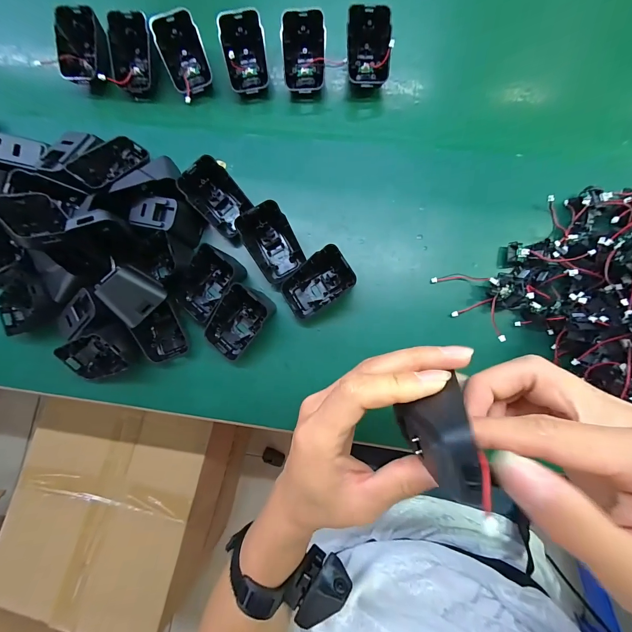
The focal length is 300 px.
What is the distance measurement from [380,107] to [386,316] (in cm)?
23.4

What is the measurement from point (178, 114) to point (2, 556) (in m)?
0.894

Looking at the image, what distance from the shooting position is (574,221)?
279mm

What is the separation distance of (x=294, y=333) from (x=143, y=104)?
0.316 m

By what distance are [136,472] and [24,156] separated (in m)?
0.581

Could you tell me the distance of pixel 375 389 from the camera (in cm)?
15.0

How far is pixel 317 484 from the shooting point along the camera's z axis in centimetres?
16.7

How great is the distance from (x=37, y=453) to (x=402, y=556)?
2.418 feet

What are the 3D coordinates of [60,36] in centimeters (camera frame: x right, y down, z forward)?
(-27.2, -29.8, 32.9)

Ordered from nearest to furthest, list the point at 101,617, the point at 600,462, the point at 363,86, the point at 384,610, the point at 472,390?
the point at 600,462
the point at 472,390
the point at 384,610
the point at 363,86
the point at 101,617

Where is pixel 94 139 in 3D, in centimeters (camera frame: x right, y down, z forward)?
(-22.8, -18.1, 31.6)

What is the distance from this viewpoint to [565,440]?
0.409 ft

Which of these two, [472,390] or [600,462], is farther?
[472,390]

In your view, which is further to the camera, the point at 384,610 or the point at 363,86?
the point at 363,86

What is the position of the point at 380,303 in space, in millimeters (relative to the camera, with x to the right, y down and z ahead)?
(63, -12, 295)

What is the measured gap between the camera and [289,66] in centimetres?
32.0

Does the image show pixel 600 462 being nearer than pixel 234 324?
Yes

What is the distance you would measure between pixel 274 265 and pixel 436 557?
1.086ft

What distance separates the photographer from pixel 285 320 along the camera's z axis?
11.89 inches

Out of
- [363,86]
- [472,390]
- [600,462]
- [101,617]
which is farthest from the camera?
[101,617]

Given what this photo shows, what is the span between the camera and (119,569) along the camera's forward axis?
57.9 cm

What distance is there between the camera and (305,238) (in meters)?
0.309

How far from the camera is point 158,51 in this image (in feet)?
1.042
